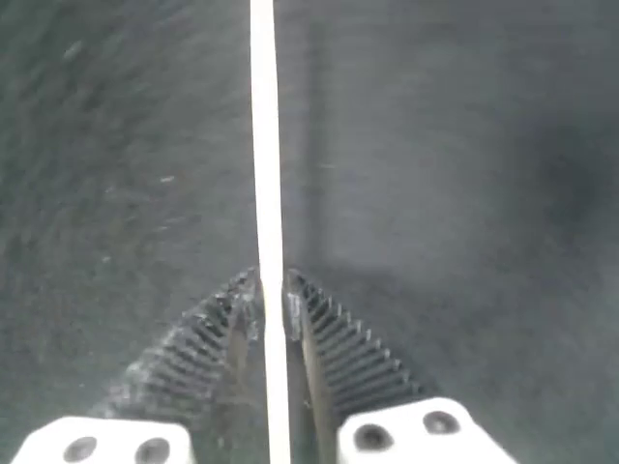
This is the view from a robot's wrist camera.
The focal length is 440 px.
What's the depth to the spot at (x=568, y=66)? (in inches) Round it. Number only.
5
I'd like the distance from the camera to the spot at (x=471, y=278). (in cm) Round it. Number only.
14
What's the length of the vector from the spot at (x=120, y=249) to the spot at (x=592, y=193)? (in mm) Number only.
147
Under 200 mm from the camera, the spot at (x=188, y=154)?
Yes
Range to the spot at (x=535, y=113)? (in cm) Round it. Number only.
13
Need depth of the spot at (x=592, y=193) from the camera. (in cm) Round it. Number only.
14
